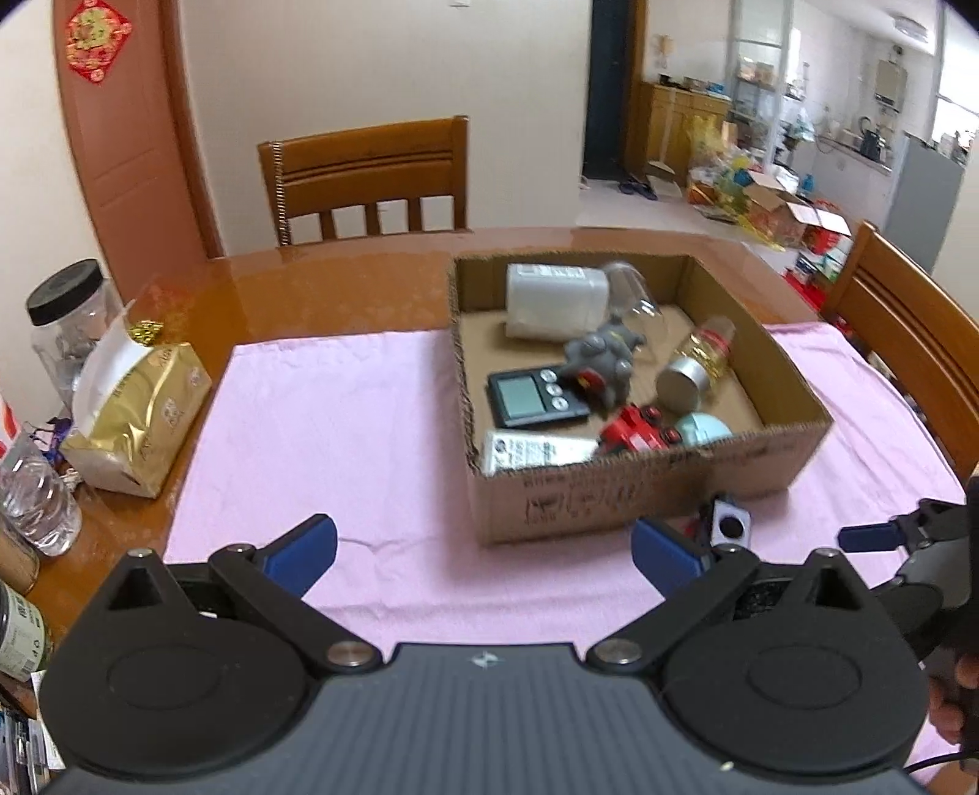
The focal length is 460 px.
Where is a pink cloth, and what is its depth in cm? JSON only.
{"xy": [348, 428], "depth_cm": 33.8}
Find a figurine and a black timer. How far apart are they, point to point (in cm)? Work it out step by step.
Figurine: at (599, 360), depth: about 31.3 cm
Black timer: at (525, 399), depth: about 32.3 cm
Offset across the image: about 5.9 cm
Depth offset = 32.3 - 31.3 = 1.0 cm
Straight-line distance = sqrt(offset across the image^2 + depth offset^2) = sqrt(5.9^2 + 1.0^2) = 6.0 cm
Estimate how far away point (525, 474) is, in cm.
21.8
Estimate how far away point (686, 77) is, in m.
2.732
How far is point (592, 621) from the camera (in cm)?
23.5
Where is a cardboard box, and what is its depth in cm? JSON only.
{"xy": [658, 481], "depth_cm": 24.4}
